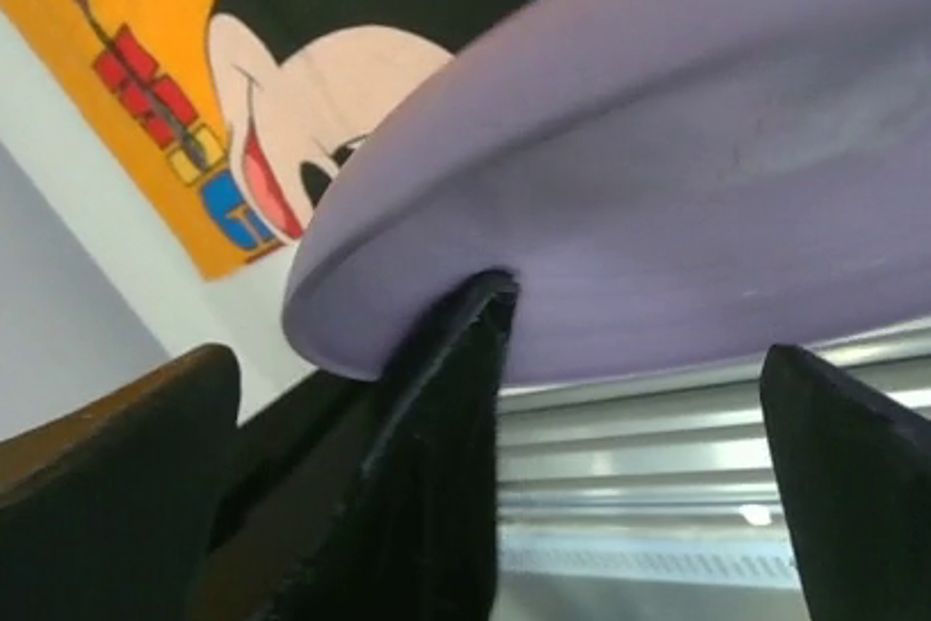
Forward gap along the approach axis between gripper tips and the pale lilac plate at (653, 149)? 3.9cm
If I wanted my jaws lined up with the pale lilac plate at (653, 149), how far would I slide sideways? right: 2.9cm
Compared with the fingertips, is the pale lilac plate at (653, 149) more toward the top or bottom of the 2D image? top
